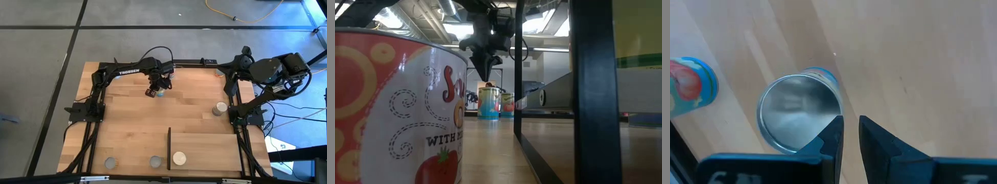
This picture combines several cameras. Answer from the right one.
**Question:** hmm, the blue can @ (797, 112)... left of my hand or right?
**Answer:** Left

